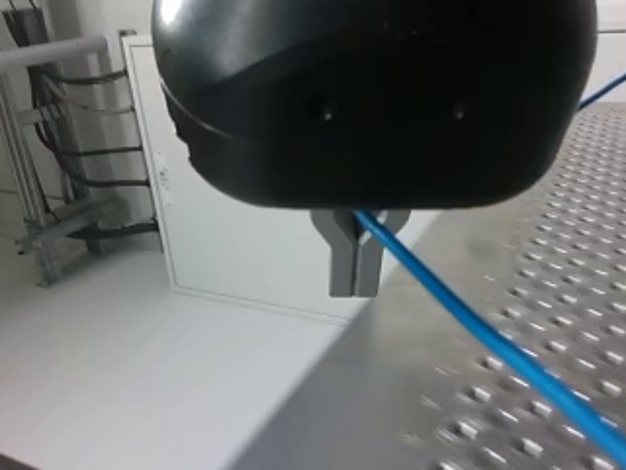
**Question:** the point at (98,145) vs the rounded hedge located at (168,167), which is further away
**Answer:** I can't find the rounded hedge in this picture.

**Question:** What's the camera's distance to the point at (118,49)?
**Answer:** Estimated at 1.747 m.

**Question:** In this image, which is closer: the point at (488,357) or the table located at (615,224)?
**Answer:** Going with the point at (488,357).

**Question:** From where this photo was taken, how far away is the point at (77,202)?
**Answer:** It's 1.899 m away.

